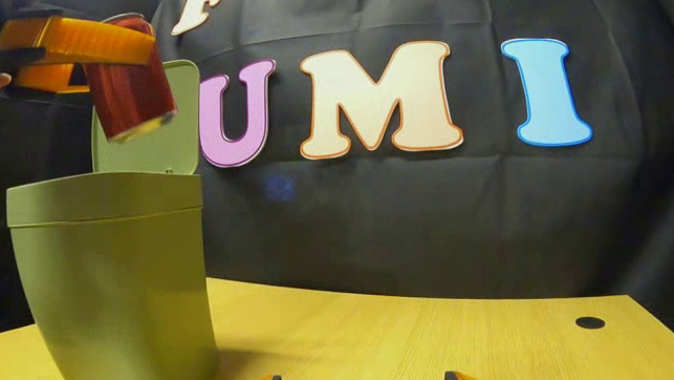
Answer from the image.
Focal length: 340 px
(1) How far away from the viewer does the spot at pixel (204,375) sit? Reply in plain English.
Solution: Somewhere near 13.0 inches.
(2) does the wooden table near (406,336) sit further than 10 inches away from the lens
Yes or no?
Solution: Yes
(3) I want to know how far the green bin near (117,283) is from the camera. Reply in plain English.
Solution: Its depth is about 9.2 inches.
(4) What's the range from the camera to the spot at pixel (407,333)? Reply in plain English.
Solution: Roughly 18.8 inches.
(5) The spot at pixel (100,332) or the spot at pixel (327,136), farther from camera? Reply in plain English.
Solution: The more distant is the spot at pixel (327,136).
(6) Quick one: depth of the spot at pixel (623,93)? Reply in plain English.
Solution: I'd say 19.8 inches.
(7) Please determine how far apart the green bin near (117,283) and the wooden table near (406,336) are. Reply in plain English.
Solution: They're about 16.4 inches apart.
